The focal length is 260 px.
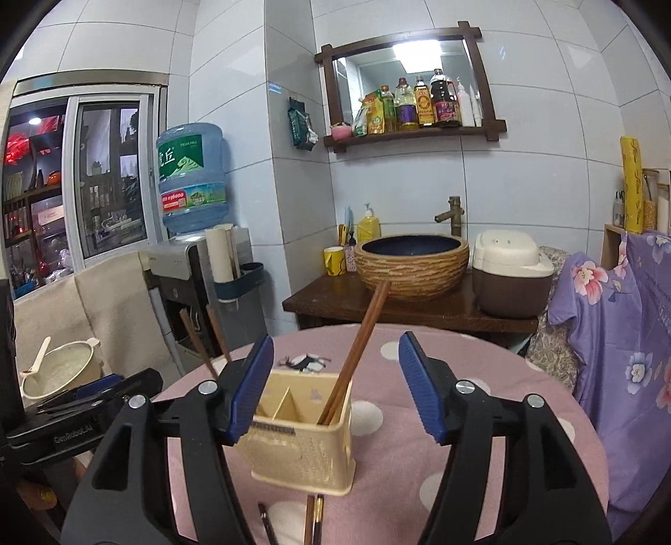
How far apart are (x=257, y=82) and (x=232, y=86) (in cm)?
13.9

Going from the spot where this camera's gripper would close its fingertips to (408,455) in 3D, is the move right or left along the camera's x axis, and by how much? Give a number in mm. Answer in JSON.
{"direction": "right", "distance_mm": 94}

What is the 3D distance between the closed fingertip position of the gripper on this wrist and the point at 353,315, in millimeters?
612

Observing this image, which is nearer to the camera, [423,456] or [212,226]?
[423,456]

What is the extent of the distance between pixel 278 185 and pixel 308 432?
78.1cm

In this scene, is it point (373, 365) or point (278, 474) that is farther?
point (373, 365)

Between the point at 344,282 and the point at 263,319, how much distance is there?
366mm

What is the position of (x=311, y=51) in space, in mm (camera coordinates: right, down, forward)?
(-119, -1051, 897)

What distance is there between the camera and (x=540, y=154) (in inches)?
27.41

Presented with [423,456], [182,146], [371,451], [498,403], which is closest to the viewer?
[498,403]

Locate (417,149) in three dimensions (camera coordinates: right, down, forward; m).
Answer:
(0.329, -0.494, 0.927)

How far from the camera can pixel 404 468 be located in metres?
0.247

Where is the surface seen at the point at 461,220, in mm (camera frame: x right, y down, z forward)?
(503, -204, 939)

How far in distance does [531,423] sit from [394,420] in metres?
0.331

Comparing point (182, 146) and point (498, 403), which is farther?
point (182, 146)

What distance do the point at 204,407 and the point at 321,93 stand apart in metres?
1.283

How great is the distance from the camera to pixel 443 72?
0.746m

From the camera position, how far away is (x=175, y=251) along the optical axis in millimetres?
696

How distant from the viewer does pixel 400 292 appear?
706 millimetres

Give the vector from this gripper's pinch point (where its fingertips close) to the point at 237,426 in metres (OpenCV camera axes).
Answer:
(-0.033, 0.014, -0.061)

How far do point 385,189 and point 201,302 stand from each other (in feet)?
2.734

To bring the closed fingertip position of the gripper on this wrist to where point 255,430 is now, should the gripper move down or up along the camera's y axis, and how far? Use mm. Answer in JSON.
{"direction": "down", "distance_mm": 111}

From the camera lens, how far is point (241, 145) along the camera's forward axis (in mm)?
811

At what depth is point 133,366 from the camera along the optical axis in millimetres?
736

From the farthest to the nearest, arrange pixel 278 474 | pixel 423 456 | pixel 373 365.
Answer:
pixel 373 365, pixel 423 456, pixel 278 474

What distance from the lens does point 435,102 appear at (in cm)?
75.0

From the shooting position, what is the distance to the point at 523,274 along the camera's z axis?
0.472m
